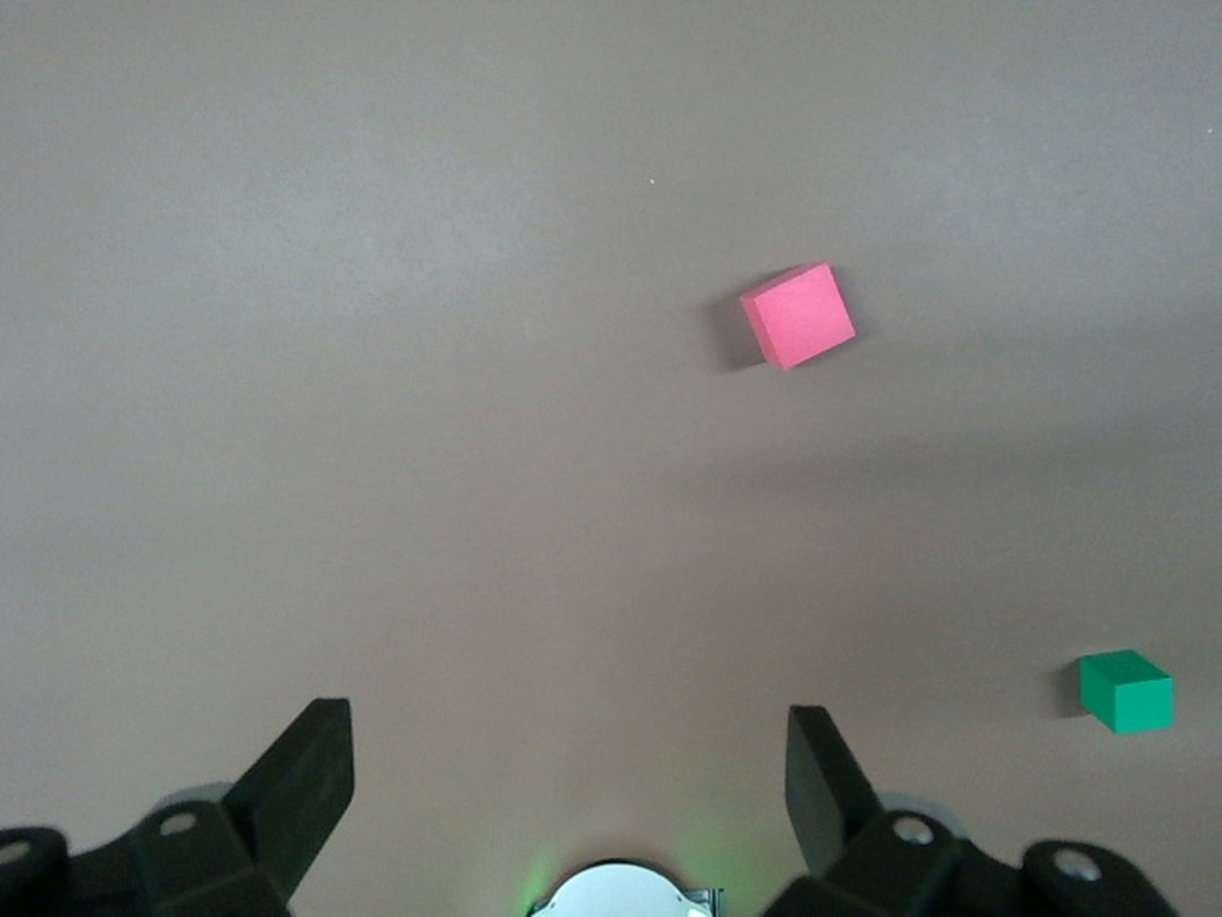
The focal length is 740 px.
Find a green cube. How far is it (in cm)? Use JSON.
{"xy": [1127, 688], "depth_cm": 63.0}
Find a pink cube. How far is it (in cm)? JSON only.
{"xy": [799, 319], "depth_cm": 54.4}
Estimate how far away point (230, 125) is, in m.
0.57
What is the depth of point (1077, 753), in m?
0.70
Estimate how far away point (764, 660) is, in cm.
67.5
